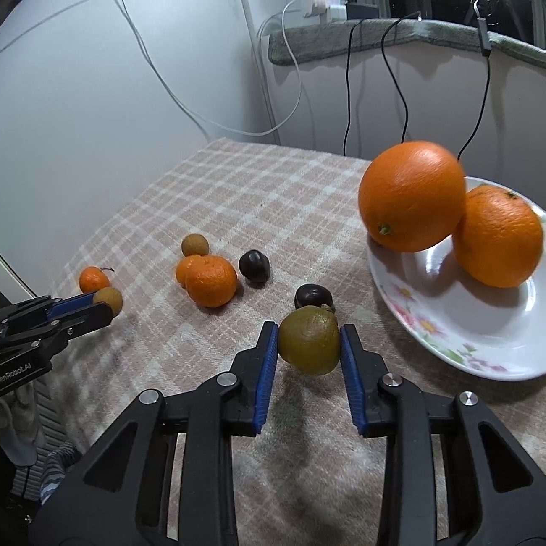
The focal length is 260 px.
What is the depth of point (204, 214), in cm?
27.4
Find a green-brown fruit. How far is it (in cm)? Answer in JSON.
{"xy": [309, 342], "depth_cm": 10.9}
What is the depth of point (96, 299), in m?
0.151
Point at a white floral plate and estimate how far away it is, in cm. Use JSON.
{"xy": [505, 334], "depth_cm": 12.4}
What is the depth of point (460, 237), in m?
0.141
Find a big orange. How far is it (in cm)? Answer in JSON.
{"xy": [412, 190], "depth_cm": 12.0}
